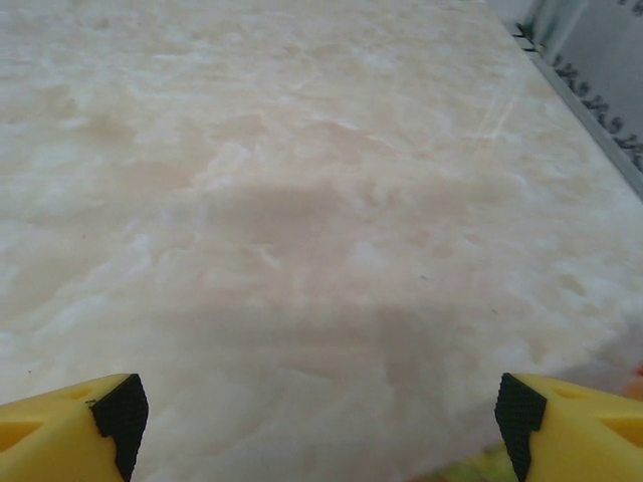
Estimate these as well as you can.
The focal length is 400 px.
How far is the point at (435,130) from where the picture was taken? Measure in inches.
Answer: 11.0
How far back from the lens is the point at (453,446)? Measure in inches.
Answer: 6.1
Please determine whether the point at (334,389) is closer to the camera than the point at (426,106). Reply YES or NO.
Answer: YES
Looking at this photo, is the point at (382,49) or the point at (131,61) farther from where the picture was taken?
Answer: point at (382,49)
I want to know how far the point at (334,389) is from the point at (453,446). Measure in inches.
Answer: 2.0
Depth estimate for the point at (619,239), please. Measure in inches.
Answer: 9.1
